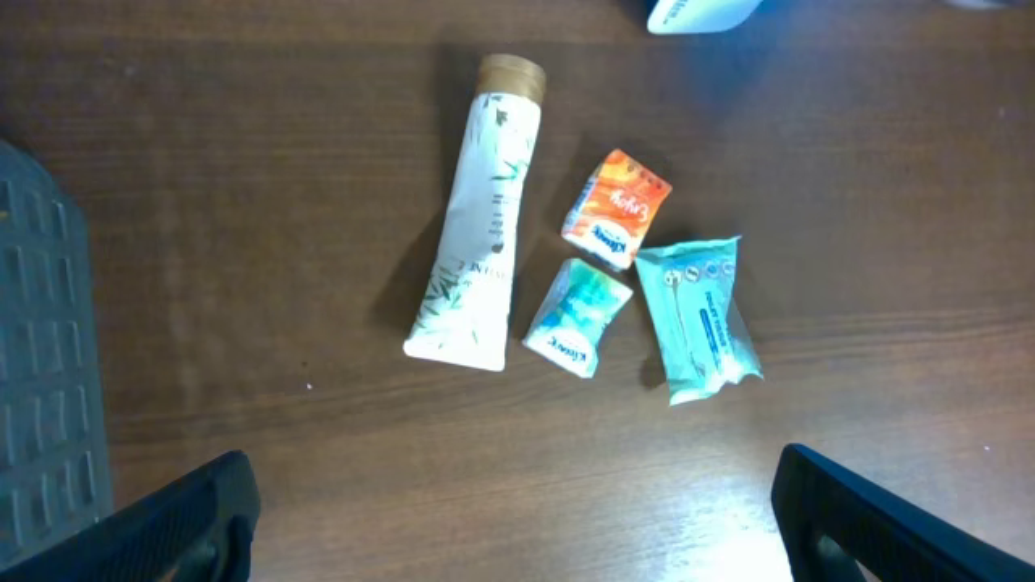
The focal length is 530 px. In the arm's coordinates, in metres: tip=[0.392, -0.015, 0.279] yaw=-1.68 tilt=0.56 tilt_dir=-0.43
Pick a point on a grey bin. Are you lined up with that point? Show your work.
Grey bin: at (55, 474)
Spot straight below the gripper: (438, 368)
Offset right in the image ≈ -0.195 m
Offset up in the image ≈ -0.050 m
Image right, in the arm's axes = (cos(yaw), sin(yaw)) = (cos(-1.68), sin(-1.68)) = (-0.109, -0.994)
Image up, in the arm's axes = (-sin(yaw), cos(yaw)) = (0.994, -0.109)
Move = offset right × image right + offset up × image up = -0.195 × (-0.109, -0.994) + (-0.050) × (0.994, -0.109) = (-0.028, 0.199) m
Goal = tip + move = (0.392, -0.015) + (-0.028, 0.199) = (0.364, 0.184) m
Distance to move = √((-0.028)² + 0.199²) = 0.201 m
Lined up (within 0.02 m)? 0.201 ≥ 0.02, so no
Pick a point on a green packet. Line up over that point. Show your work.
Green packet: at (688, 269)
Spot straight below the gripper: (438, 368)
Offset right in the image ≈ 0.178 m
Offset up in the image ≈ 0.075 m
Image right, in the arm's axes = (cos(yaw), sin(yaw)) = (cos(-1.68), sin(-1.68)) = (-0.109, -0.994)
Image up, in the arm's axes = (-sin(yaw), cos(yaw)) = (0.994, -0.109)
Move = offset right × image right + offset up × image up = 0.178 × (-0.109, -0.994) + 0.075 × (0.994, -0.109) = (0.055, -0.185) m
Goal = tip + move = (0.392, -0.015) + (0.055, -0.185) = (0.447, -0.200) m
Distance to move = √(0.055² + (-0.185)²) = 0.193 m
Lined up already (within 0.02 m)? 0.193 ≥ 0.02, so no
